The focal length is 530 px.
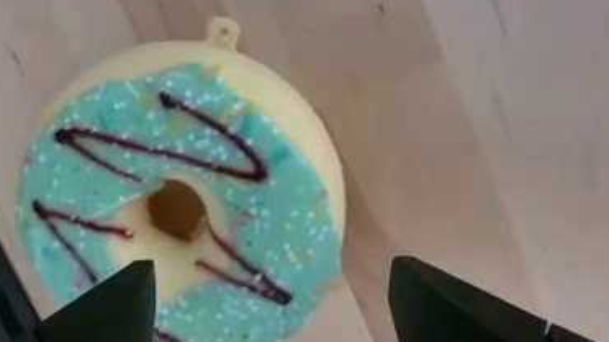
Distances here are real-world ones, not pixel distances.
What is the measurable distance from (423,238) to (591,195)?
1.58 inches

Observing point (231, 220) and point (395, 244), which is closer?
point (231, 220)

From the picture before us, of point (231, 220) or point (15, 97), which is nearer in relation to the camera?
point (231, 220)

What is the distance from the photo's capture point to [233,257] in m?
0.12

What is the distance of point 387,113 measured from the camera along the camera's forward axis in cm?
13.8

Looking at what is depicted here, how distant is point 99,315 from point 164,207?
5.4 centimetres

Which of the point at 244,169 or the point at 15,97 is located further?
the point at 15,97

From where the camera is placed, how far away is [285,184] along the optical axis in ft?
0.37

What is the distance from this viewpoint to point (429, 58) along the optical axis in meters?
0.13

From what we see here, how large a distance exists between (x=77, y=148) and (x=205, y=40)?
0.147ft

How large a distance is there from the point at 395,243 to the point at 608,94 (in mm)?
60

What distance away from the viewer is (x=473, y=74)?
0.13 metres

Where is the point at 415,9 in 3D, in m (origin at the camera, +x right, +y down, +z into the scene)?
(0.026, -0.039, 0.133)

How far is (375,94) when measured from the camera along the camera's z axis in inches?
5.40

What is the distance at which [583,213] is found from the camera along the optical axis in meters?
0.14

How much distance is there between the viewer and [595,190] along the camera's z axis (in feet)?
0.45

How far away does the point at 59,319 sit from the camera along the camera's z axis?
2.85 inches

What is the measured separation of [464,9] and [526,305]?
0.08 meters

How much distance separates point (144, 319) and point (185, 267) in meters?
0.03

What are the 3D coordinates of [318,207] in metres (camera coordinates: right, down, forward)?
(0.003, 0.008, 0.114)

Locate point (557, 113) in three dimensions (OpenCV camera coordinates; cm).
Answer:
(5.9, -1.3, 13.4)
